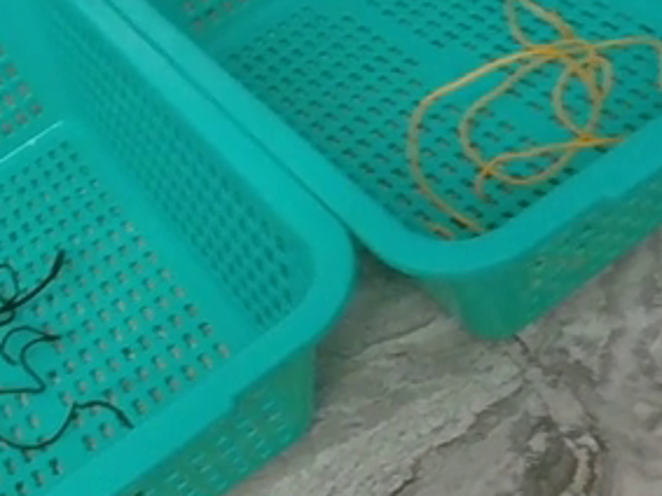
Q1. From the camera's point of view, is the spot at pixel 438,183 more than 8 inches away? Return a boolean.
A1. true

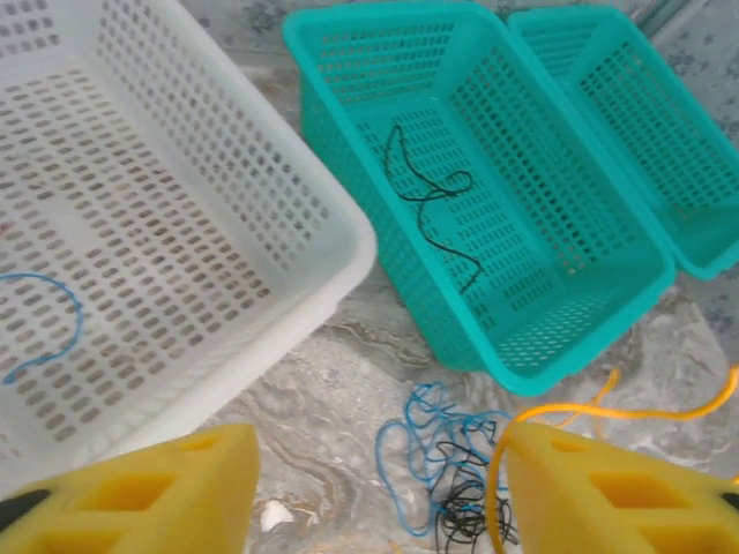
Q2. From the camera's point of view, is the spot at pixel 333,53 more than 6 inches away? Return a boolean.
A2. true

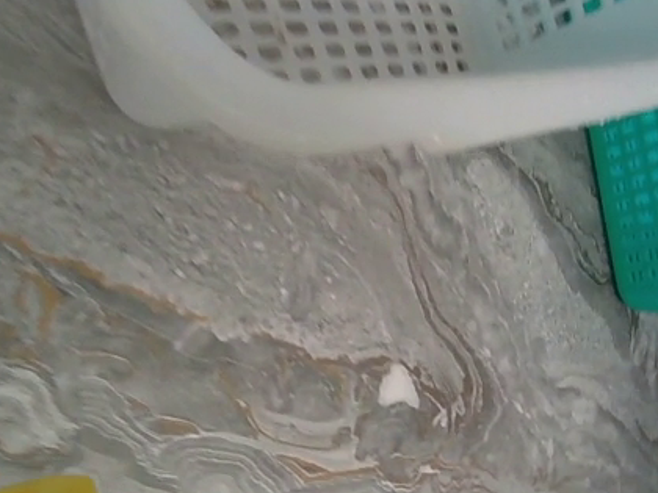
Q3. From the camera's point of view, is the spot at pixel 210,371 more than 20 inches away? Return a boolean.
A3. false

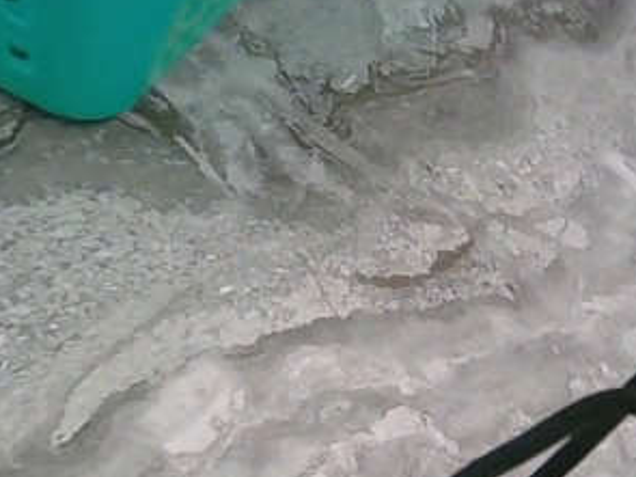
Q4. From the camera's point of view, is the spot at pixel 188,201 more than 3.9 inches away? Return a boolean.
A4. true

